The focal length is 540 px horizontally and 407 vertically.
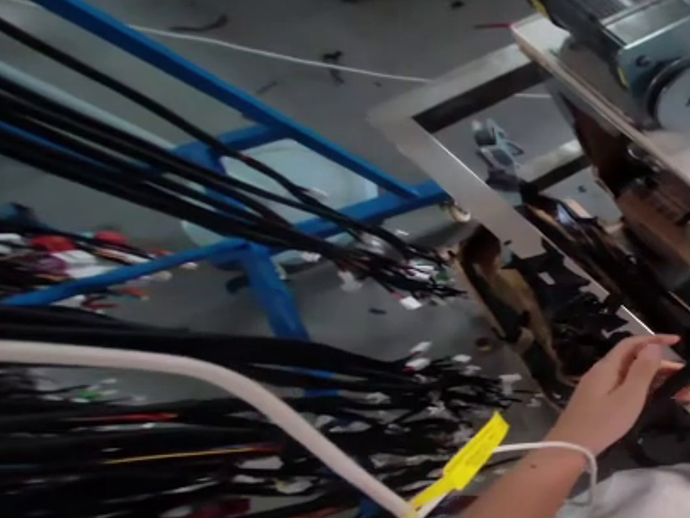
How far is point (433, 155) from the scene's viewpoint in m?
0.729

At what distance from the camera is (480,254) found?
3.837 feet

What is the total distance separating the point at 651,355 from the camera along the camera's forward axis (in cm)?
37.9

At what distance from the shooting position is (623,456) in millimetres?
504

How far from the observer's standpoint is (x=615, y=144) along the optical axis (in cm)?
77.5

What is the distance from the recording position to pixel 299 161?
6.192ft

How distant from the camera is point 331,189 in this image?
1897 mm

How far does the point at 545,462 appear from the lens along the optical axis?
373 millimetres

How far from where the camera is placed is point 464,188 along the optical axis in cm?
68.8
